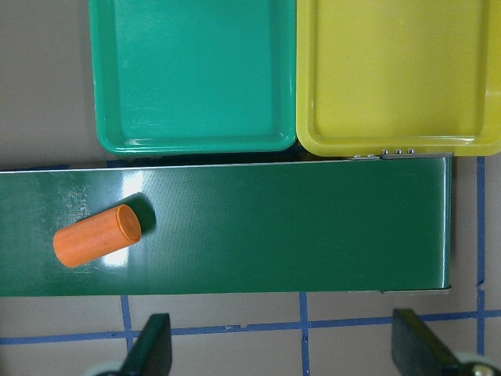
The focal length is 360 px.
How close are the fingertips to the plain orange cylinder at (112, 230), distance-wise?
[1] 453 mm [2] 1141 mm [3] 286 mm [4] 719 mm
3
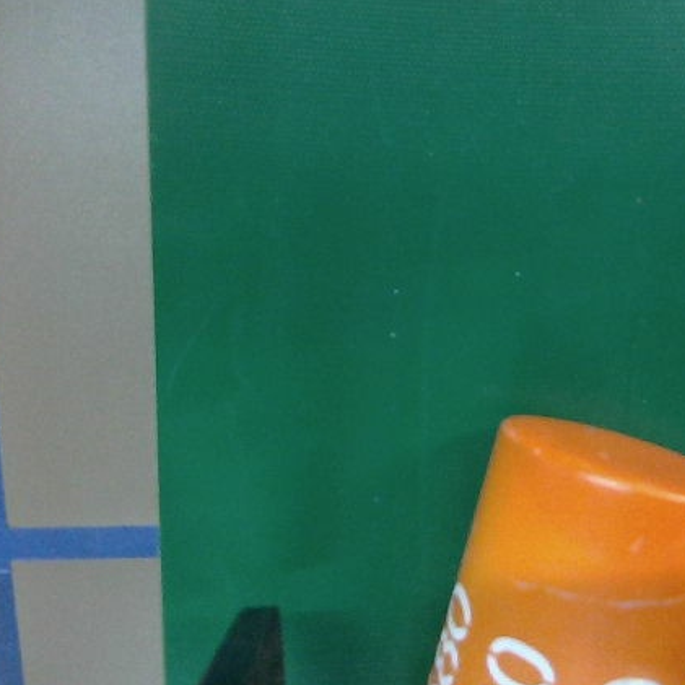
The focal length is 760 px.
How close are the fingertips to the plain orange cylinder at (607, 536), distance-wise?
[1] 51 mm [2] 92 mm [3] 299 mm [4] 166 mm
1
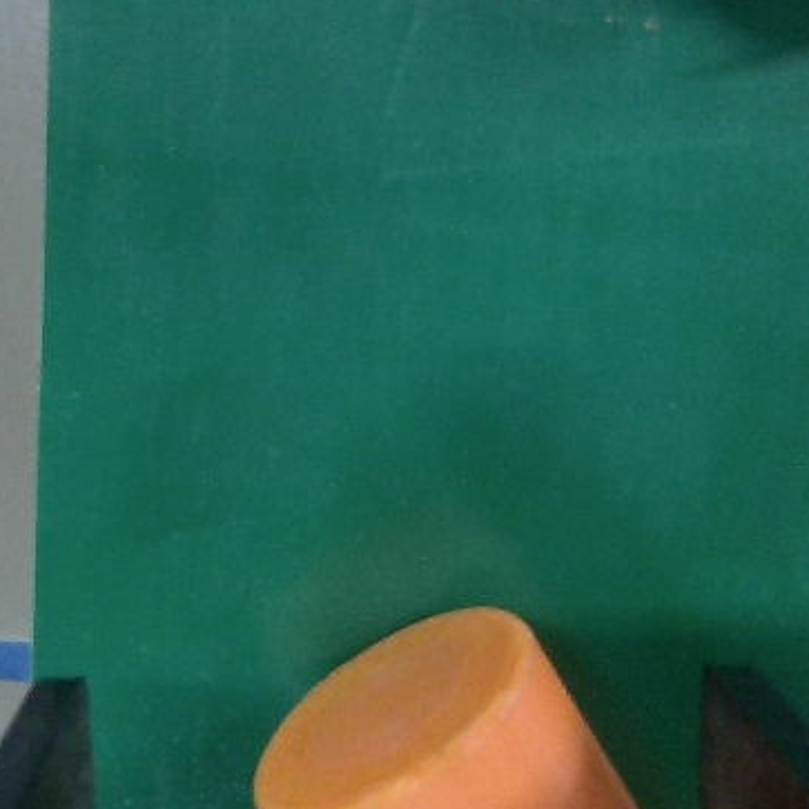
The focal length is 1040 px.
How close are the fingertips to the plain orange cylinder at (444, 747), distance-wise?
29 mm
